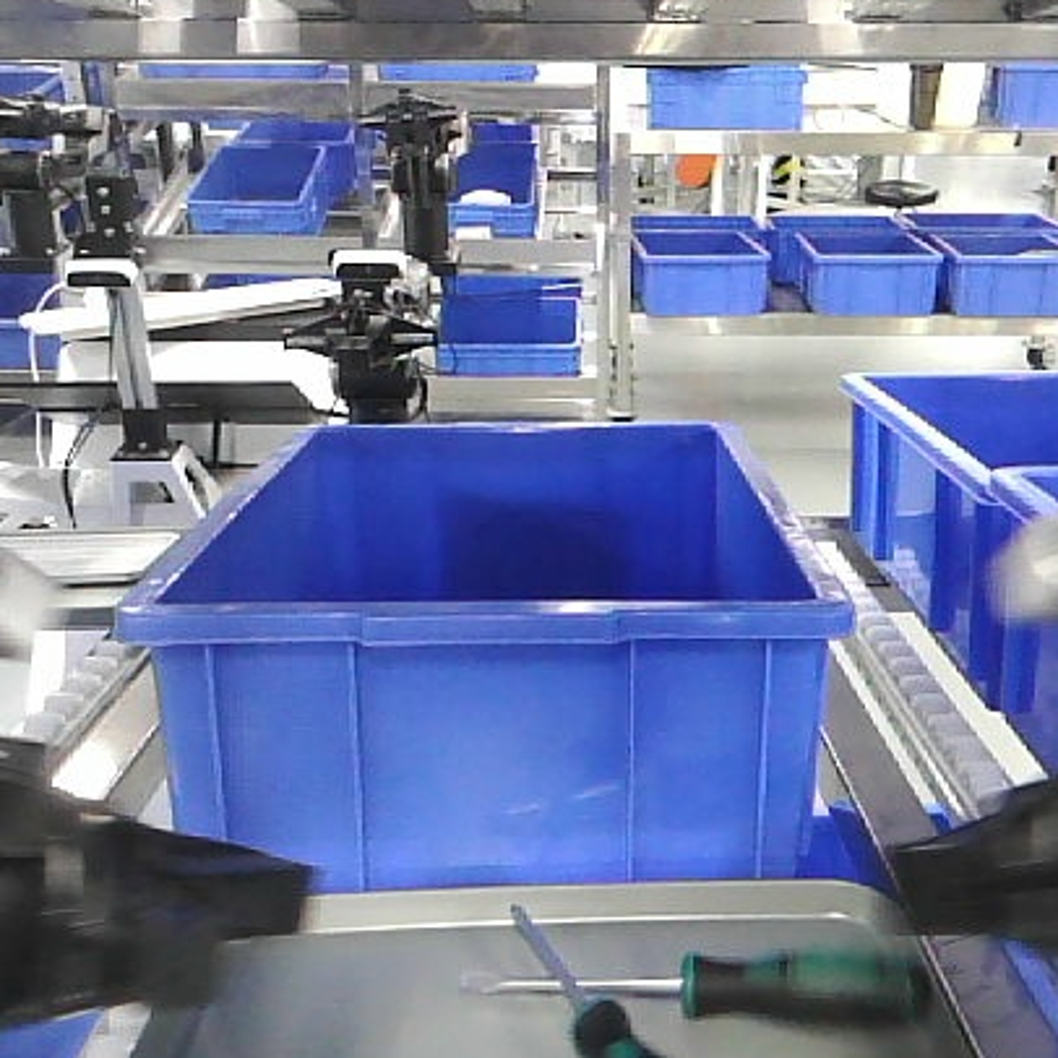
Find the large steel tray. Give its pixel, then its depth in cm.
(381, 999), 59.4 cm
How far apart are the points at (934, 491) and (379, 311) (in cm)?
63.7
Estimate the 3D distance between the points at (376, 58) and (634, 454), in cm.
41.5
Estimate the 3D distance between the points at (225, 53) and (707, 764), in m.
0.798
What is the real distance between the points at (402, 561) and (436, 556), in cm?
2.9
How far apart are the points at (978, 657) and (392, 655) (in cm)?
47.3
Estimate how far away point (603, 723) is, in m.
0.642
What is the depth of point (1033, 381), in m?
1.299
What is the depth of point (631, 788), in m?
0.652
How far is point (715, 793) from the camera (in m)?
0.654
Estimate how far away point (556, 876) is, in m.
0.664
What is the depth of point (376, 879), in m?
0.658
